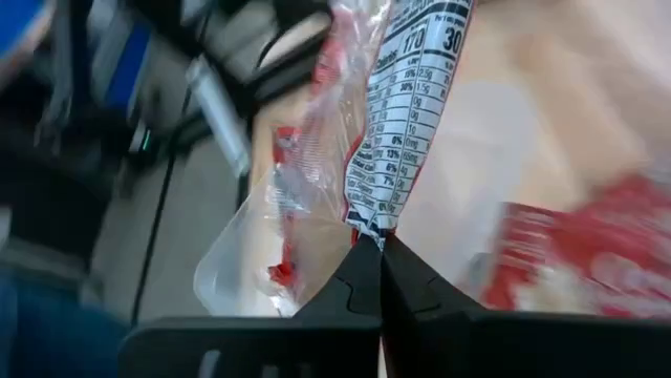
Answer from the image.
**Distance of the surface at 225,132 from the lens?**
The depth is 44.0 cm.

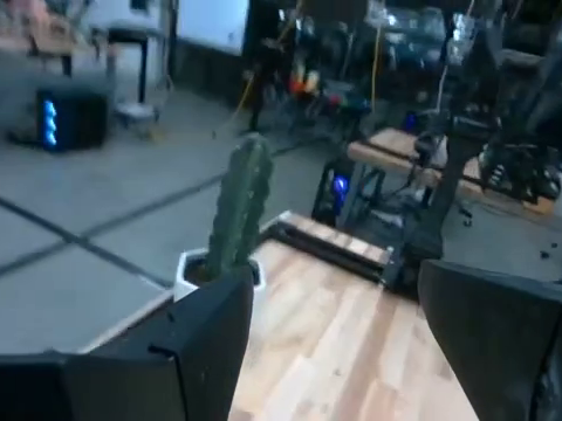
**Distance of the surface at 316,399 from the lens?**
The depth is 50.3 cm.

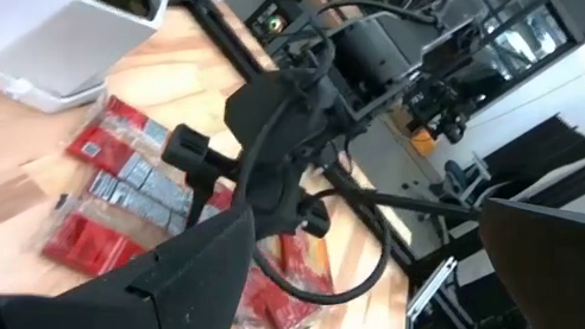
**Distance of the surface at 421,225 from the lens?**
The depth is 368.9 cm.

